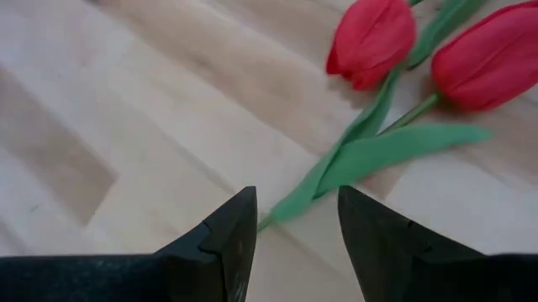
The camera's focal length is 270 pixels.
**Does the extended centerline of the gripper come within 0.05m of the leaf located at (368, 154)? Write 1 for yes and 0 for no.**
1

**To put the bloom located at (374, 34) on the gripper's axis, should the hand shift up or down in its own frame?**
The gripper should go up.

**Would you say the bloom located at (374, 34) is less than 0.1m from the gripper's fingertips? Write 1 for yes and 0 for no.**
1

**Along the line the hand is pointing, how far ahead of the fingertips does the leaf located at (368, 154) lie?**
About 2.8cm along the axis.

